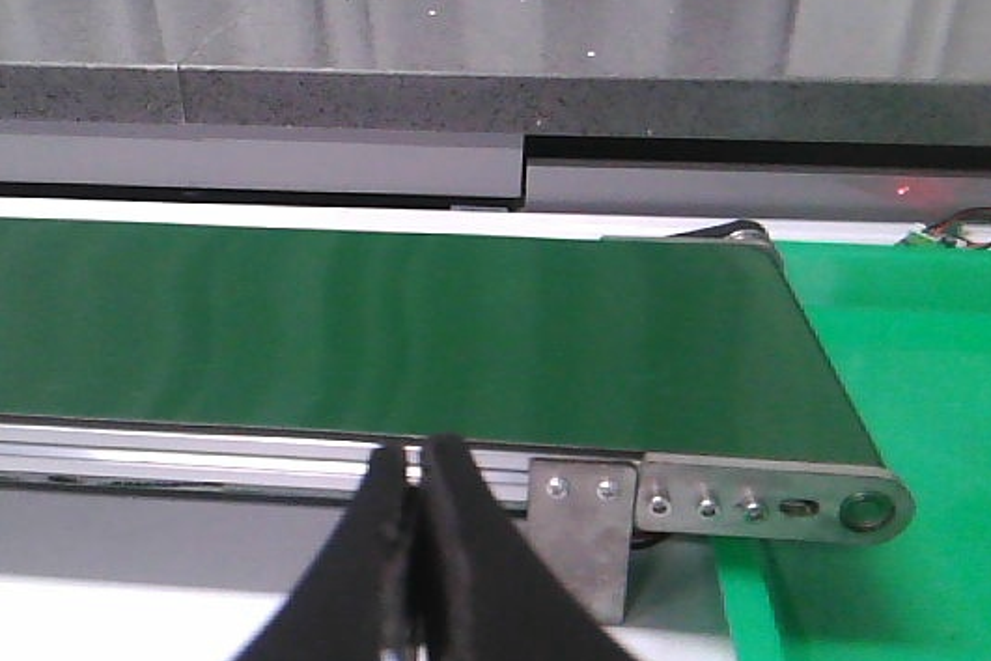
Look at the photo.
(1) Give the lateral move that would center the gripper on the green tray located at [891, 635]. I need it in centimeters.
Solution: right 15.4
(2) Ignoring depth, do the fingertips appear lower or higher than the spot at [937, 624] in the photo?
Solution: higher
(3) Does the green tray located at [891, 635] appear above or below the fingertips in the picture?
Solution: below
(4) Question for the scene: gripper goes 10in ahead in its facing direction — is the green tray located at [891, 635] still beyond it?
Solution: no
